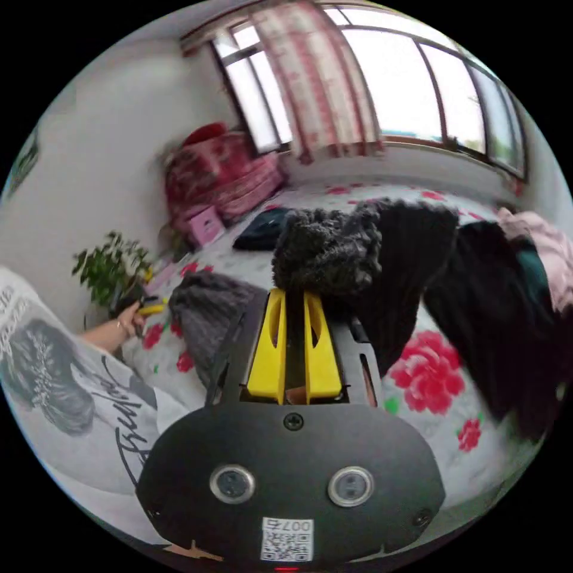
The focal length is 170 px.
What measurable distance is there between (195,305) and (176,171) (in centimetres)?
129.6

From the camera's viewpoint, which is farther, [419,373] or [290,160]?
[290,160]

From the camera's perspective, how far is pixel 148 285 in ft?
3.26

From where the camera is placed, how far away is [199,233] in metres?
1.11

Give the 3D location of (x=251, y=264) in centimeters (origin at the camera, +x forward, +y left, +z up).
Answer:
(83.8, 19.3, 14.7)

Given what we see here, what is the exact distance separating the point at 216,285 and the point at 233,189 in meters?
1.03

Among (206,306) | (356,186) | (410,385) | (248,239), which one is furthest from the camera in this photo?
(356,186)

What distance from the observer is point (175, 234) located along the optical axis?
126.3 centimetres

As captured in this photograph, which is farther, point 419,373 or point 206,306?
point 206,306

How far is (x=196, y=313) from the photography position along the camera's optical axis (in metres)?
0.62

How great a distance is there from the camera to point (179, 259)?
1156mm

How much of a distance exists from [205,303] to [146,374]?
1.485ft

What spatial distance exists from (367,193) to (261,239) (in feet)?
3.46

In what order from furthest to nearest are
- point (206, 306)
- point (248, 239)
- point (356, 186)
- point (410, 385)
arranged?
1. point (356, 186)
2. point (248, 239)
3. point (206, 306)
4. point (410, 385)

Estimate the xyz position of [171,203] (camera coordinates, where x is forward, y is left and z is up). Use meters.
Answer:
(1.227, 1.122, 0.854)

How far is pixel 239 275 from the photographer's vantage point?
31.48 inches

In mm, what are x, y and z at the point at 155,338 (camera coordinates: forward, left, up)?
(665, 668, -224)

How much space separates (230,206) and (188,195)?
0.42m

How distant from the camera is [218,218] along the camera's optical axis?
1.21m

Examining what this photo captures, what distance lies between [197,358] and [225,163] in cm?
148.8

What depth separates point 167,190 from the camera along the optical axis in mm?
1165

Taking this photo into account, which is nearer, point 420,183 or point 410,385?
point 410,385

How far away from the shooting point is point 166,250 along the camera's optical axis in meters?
1.35
